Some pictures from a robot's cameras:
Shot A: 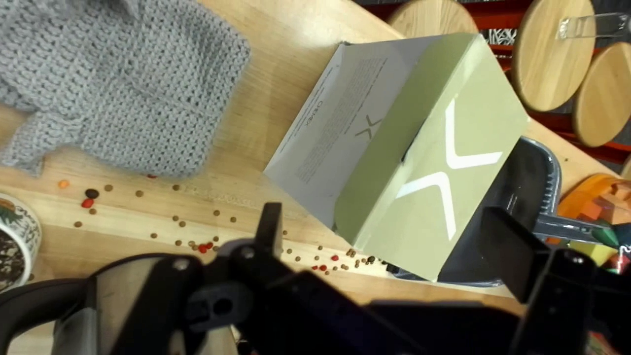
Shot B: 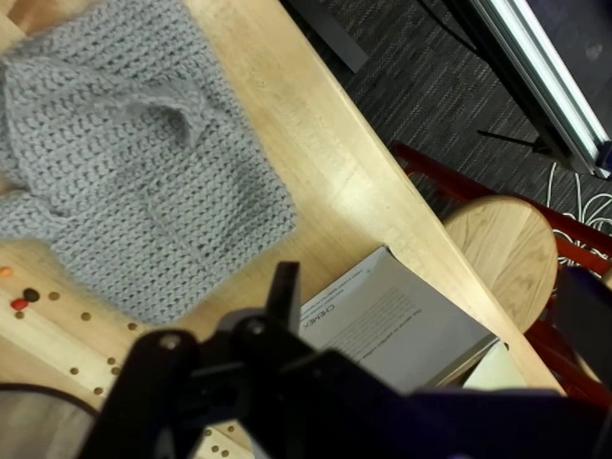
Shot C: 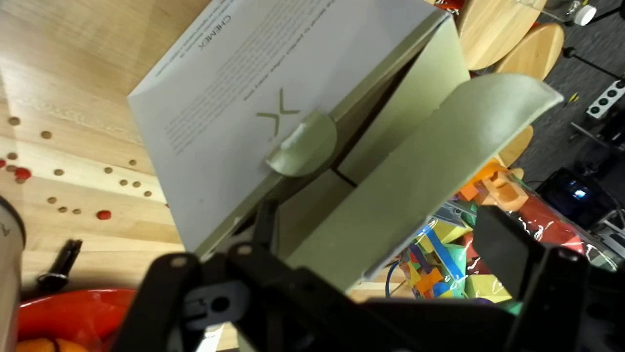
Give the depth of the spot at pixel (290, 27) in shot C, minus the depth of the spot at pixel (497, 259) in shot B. -652 millimetres.
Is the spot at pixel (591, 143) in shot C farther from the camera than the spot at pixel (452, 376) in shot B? Yes.
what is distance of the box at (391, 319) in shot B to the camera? Around 330 millimetres.
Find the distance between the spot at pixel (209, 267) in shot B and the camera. Around 321 millimetres.
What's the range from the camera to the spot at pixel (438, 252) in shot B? Around 402 millimetres.
